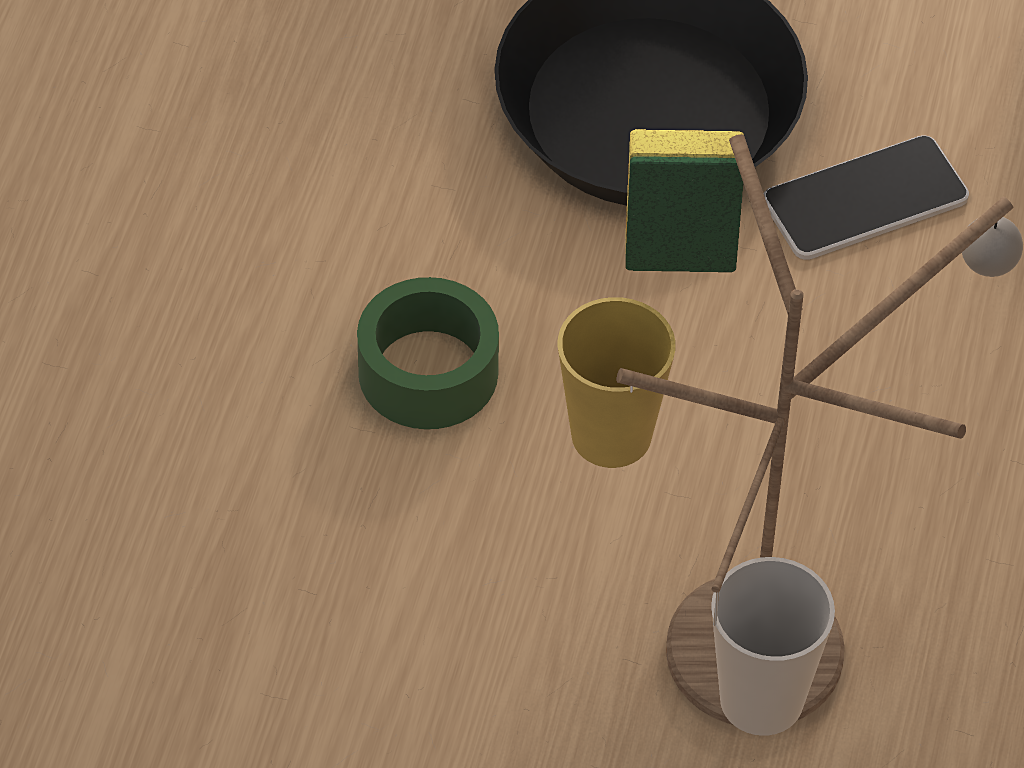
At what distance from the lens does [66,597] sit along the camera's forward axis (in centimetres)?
268.5

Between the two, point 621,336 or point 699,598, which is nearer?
point 621,336

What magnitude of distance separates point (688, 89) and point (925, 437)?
366 mm

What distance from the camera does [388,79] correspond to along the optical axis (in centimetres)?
297.3

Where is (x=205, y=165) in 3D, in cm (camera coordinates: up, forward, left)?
(16.7, 292.0, 23.4)

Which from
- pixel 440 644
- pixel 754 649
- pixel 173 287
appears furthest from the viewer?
pixel 173 287

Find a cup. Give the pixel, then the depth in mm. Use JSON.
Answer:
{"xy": [769, 641], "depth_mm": 2453}

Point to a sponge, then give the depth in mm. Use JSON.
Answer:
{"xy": [682, 201], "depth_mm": 2417}

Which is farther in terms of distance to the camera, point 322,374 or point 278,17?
point 278,17

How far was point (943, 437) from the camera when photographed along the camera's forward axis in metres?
2.78

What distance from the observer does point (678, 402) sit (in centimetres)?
279.2

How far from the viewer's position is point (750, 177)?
2.37 m

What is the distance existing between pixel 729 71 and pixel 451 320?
13.20 inches

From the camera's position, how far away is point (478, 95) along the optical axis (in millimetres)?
2965

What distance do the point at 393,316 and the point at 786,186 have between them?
33.0cm

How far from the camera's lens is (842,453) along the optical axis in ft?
9.08

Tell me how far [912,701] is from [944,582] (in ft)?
0.34

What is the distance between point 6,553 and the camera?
270.6cm

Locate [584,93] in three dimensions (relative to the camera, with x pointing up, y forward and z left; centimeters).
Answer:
(22.5, 296.2, -5.6)
